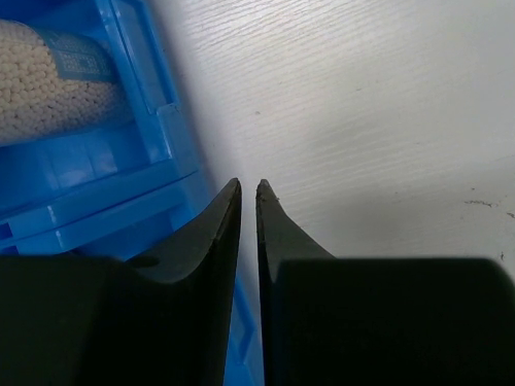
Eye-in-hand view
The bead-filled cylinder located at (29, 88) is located 10.3 cm from the end effector's fingertips.
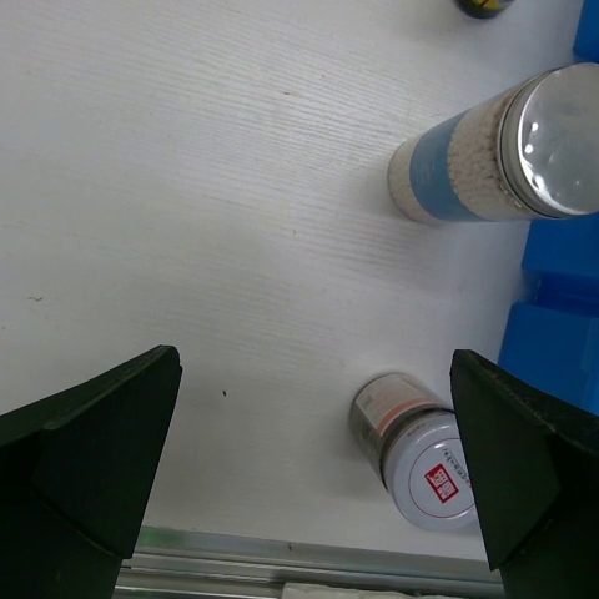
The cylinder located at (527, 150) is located 11.2 cm from the end effector's fingertips.
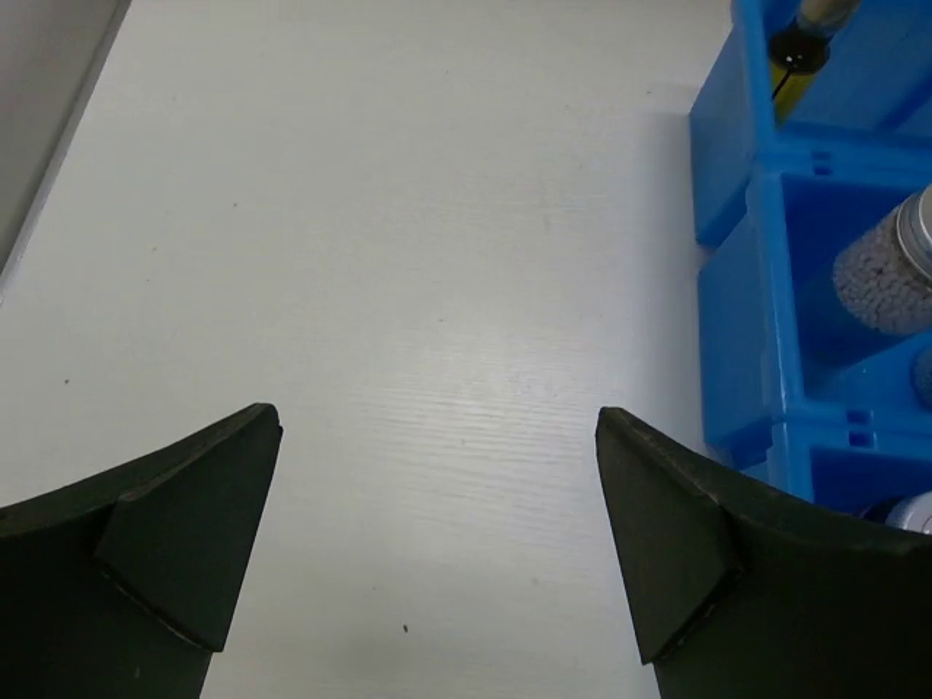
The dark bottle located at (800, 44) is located 35.0 cm from the end effector's fingertips.
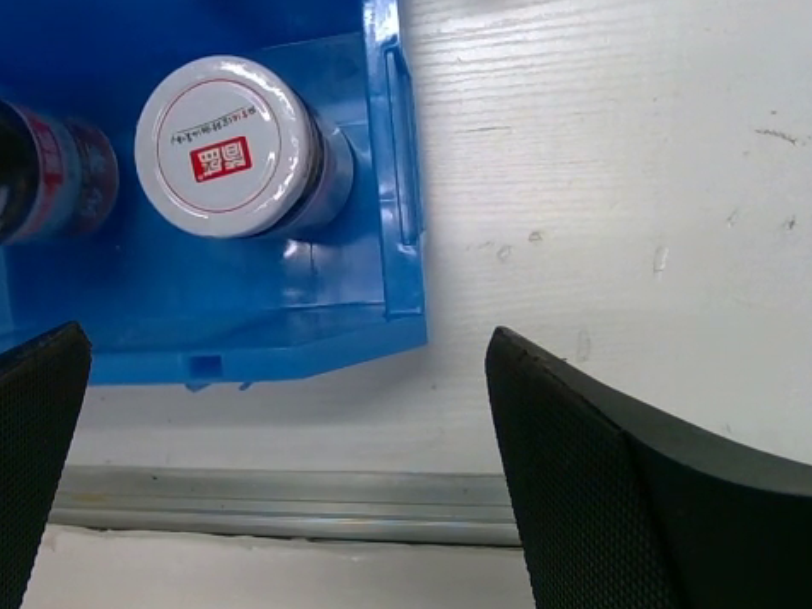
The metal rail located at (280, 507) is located 20.8 cm from the end effector's fingertips.
